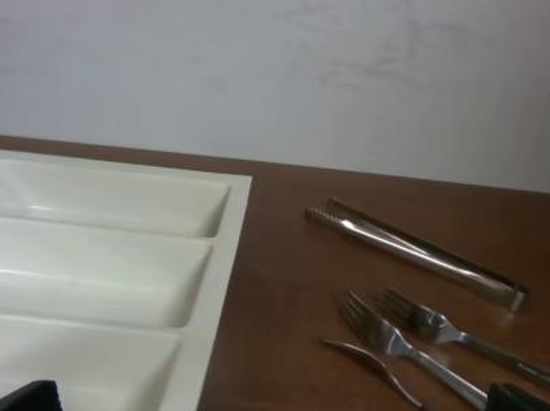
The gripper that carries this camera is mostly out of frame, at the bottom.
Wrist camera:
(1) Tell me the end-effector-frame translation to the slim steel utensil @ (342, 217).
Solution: Right: 7.9 cm, then down: 10.4 cm, then forward: 37.9 cm.
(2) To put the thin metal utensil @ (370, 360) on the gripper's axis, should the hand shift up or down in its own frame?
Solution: Down.
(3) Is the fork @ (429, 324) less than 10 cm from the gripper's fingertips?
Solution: No.
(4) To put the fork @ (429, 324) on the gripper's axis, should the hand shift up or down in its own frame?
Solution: Down.
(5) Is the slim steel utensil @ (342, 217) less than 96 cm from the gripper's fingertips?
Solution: Yes.
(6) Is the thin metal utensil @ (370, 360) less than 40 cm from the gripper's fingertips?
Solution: Yes.
